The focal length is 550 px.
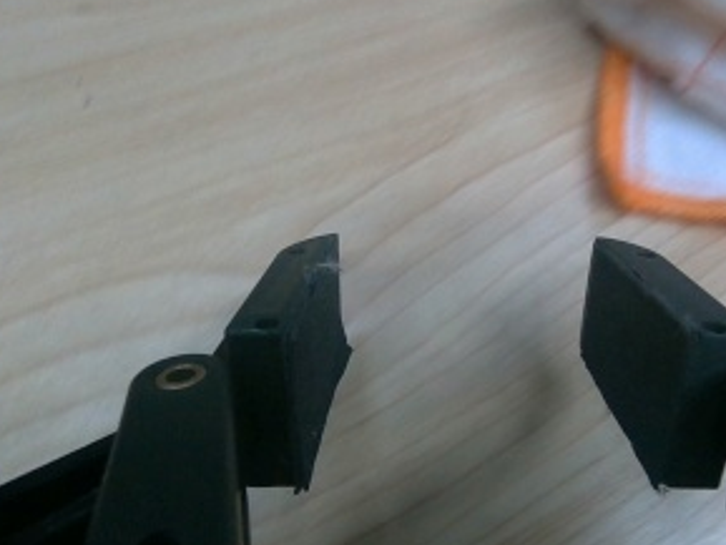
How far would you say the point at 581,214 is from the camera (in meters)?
0.127

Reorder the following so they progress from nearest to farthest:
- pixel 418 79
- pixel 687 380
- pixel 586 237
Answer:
1. pixel 687 380
2. pixel 586 237
3. pixel 418 79

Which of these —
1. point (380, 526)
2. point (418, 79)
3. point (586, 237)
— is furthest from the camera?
point (418, 79)

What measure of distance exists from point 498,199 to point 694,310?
66 millimetres

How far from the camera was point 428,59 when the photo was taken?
154 millimetres

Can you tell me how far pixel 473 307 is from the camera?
0.388 ft

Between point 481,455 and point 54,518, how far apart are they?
0.071 metres

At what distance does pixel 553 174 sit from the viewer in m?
0.133

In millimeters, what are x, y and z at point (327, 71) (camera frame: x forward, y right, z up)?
(154, -10, 57)

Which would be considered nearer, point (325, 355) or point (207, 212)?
point (325, 355)

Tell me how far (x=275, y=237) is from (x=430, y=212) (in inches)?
1.47

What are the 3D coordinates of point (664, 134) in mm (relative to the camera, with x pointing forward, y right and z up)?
(137, 80, 37)

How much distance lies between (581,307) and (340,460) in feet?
0.199

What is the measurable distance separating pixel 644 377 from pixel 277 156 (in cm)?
10.0

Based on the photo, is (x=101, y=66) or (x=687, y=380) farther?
(x=101, y=66)

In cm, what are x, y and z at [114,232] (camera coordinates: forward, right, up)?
(13.3, -5.8, 1.0)

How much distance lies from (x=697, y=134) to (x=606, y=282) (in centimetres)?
8.0

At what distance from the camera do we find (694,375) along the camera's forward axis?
0.218ft

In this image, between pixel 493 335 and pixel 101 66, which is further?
pixel 101 66

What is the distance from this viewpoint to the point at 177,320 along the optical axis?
122 millimetres

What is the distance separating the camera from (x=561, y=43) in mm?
154

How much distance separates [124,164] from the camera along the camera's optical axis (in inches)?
5.61

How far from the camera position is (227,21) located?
0.166m
